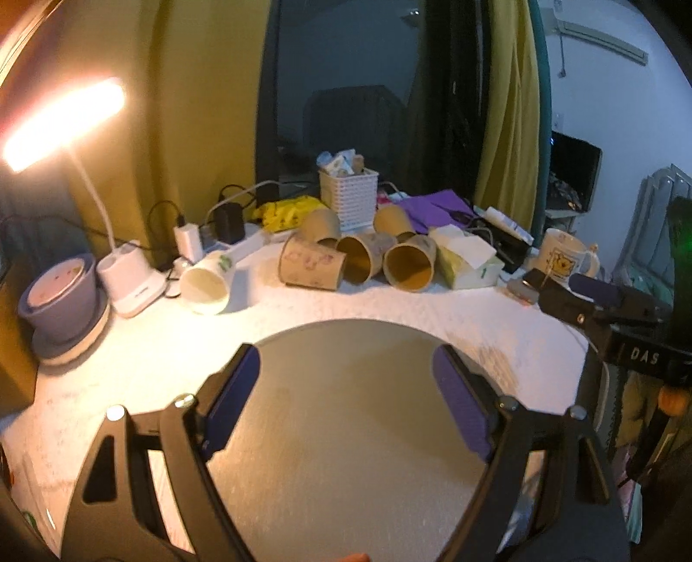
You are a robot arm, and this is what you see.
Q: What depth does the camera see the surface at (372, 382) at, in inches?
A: 9.7
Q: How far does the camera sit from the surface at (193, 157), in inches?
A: 13.8
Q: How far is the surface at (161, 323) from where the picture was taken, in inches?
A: 11.8
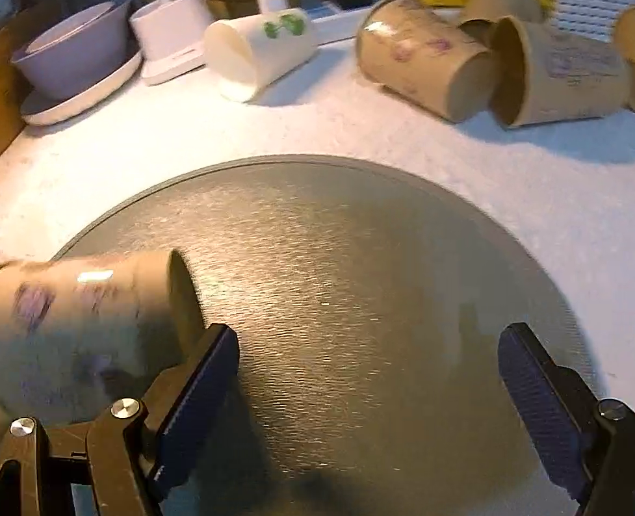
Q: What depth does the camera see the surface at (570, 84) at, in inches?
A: 7.0
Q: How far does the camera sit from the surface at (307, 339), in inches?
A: 6.4
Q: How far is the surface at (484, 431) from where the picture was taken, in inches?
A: 4.9
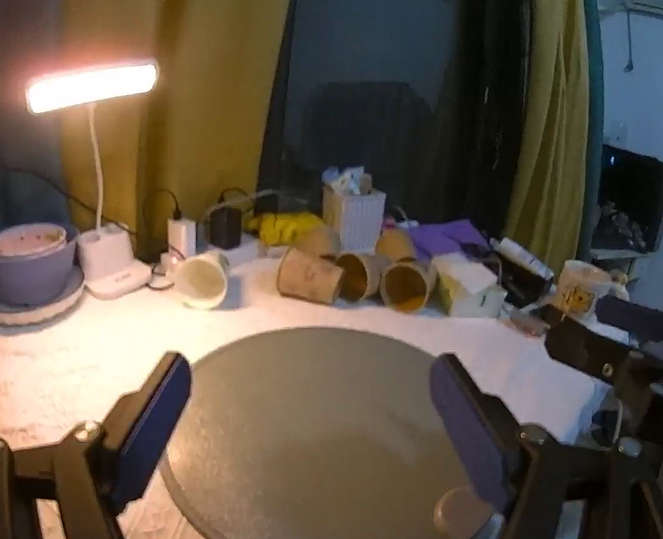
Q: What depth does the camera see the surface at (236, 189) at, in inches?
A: 23.3
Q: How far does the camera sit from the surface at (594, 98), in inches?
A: 35.8
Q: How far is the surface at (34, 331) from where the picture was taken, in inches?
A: 11.4
